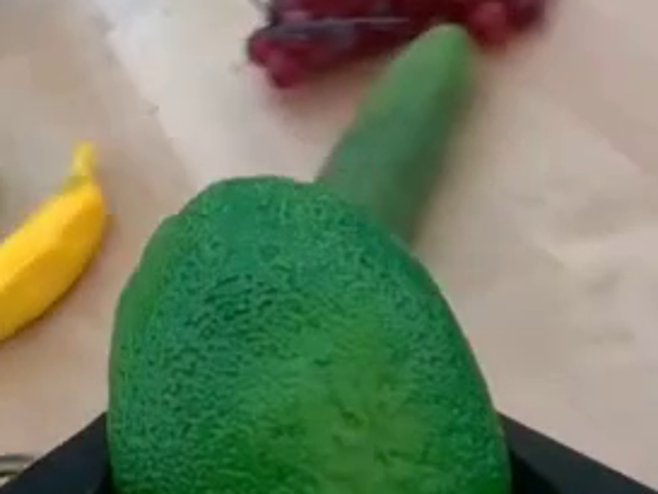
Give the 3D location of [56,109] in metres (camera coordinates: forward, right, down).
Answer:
(0.438, -0.157, -0.079)

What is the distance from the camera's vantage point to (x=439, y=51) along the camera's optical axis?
1.061 feet

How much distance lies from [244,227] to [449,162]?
0.831 ft

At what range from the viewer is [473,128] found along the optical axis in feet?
1.111

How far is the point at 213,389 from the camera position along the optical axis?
0.077m

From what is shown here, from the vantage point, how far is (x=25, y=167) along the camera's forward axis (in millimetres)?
414

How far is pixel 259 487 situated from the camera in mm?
75

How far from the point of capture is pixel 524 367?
0.269 meters

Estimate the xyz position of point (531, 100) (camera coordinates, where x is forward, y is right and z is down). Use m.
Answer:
(0.340, 0.081, -0.060)

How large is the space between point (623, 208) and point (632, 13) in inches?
4.08

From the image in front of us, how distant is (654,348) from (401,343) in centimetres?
20.4

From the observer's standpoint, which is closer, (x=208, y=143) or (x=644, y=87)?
(x=644, y=87)

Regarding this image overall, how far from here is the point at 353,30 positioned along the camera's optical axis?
35.6 centimetres

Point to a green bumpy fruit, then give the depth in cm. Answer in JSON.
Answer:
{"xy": [304, 459], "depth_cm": 7.5}

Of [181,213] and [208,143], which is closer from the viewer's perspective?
[181,213]

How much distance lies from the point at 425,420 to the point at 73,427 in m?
0.256

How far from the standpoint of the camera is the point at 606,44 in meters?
0.346

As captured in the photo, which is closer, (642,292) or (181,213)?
(181,213)
